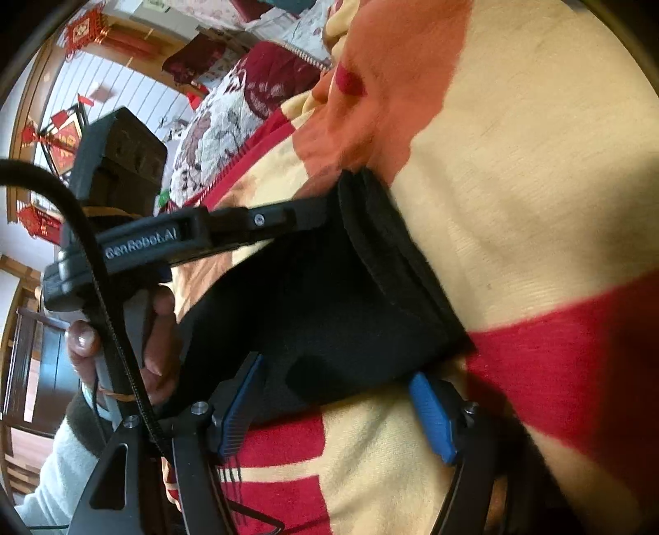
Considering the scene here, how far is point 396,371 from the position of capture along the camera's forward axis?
0.334 ft

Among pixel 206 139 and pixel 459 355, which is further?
pixel 206 139

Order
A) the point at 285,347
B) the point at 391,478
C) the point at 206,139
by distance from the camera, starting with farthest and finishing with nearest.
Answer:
the point at 206,139 → the point at 285,347 → the point at 391,478

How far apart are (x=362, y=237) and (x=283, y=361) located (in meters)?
0.080

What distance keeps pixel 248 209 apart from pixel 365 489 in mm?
149

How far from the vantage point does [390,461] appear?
3.80 inches

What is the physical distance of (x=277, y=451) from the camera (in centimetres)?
13.7

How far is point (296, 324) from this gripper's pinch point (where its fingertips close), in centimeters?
2.9

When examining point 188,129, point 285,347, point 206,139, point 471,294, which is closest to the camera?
point 471,294

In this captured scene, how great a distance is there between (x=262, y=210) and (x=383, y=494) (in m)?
0.150

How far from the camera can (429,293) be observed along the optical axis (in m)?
0.099

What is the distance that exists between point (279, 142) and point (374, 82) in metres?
0.216

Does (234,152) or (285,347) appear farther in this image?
(234,152)

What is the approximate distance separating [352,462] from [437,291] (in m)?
0.093

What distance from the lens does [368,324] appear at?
0.373 ft

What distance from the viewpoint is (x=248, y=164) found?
0.313 metres

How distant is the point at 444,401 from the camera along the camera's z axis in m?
0.078

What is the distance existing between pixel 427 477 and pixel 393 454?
0.068ft

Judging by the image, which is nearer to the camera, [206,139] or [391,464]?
[391,464]

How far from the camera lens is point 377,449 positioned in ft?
0.340

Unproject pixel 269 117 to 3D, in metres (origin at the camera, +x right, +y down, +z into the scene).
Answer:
(-0.095, -0.267, 0.313)

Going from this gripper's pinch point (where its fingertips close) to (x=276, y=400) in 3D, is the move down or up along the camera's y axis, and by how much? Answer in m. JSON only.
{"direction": "down", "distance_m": 0.025}

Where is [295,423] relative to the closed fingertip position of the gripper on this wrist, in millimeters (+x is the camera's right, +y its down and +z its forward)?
(-23, 43, 9)

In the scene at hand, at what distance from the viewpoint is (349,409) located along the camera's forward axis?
0.121 m

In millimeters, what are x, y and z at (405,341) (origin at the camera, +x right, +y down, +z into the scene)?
(31, 21, 102)

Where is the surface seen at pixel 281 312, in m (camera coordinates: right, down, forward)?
(-0.029, 0.012, 0.148)

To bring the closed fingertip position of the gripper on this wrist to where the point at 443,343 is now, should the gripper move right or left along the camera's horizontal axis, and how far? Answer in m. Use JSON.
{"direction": "right", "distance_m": 0.044}
